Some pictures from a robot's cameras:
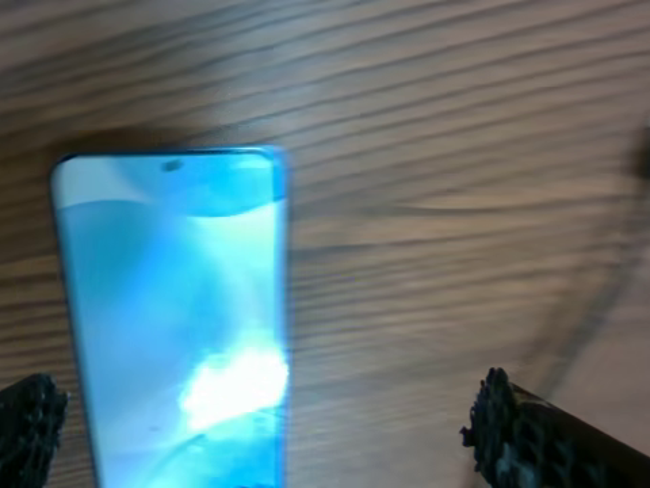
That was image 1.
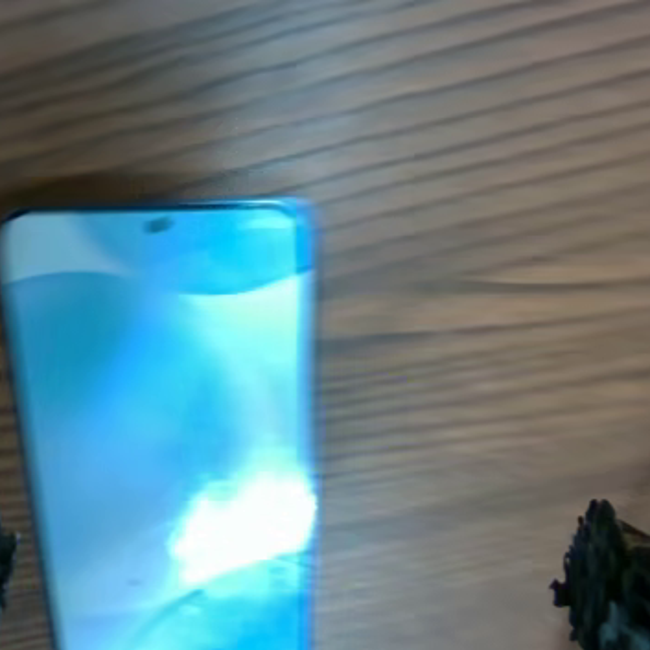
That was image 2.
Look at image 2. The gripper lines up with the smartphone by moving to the left.
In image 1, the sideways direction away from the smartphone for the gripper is right.
